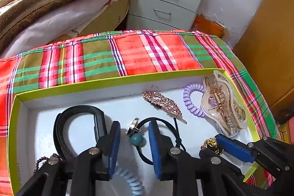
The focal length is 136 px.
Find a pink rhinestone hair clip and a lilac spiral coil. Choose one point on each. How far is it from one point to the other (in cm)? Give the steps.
Pink rhinestone hair clip: pixel (162, 103), depth ≈ 15.5 cm
Lilac spiral coil: pixel (189, 102), depth ≈ 16.1 cm
Gap in the image plane ≈ 3.6 cm
Depth gap = 16.1 − 15.5 = 0.6 cm
Total distance = √(gap in the image plane² + depth gap²) = √(3.6² + 0.6²) = 3.6 cm
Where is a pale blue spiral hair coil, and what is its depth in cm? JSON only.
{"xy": [122, 194], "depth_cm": 9.8}
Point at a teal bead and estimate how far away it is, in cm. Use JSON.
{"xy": [136, 139], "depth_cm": 12.2}
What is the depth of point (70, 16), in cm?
33.8
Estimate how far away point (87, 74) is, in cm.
16.2
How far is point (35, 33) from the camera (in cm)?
26.5
